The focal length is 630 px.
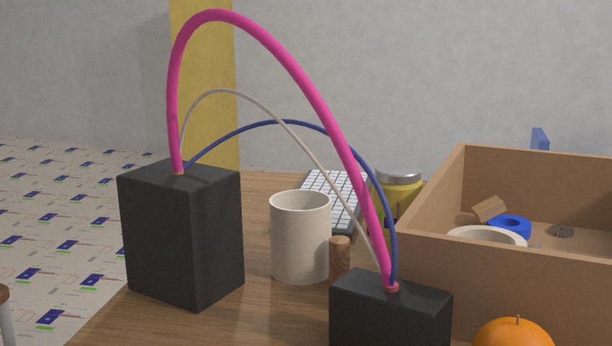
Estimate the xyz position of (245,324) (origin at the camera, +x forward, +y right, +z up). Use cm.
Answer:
(74.6, -7.2, -17.8)

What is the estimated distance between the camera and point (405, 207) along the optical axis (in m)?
0.87

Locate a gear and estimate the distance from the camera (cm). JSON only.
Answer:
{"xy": [561, 231], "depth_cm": 96.5}

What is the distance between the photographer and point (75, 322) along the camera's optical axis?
7.273ft

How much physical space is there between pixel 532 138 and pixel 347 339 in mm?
2214

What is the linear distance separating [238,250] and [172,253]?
0.09 m

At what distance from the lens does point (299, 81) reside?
0.63 meters

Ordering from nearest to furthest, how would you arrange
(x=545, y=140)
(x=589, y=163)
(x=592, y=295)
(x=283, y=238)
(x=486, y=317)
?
(x=592, y=295) < (x=486, y=317) < (x=283, y=238) < (x=589, y=163) < (x=545, y=140)

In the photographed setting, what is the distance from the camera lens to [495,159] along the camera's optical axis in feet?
3.35

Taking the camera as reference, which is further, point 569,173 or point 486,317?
point 569,173

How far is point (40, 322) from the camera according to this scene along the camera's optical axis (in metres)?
2.22

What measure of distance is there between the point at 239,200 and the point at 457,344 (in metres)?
0.31

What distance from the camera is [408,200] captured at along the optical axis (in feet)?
2.85

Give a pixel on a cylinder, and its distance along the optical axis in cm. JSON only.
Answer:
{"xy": [338, 257], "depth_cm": 80.7}

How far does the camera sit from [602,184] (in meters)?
0.97

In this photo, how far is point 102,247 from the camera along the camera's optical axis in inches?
110.67

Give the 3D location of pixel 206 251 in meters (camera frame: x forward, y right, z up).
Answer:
(0.760, -0.119, -0.094)

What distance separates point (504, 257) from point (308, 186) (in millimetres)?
544

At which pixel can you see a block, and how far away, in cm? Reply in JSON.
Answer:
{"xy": [488, 208], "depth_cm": 97.7}

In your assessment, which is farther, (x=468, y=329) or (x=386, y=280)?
(x=468, y=329)

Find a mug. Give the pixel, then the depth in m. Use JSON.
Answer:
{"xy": [299, 236], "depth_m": 0.812}
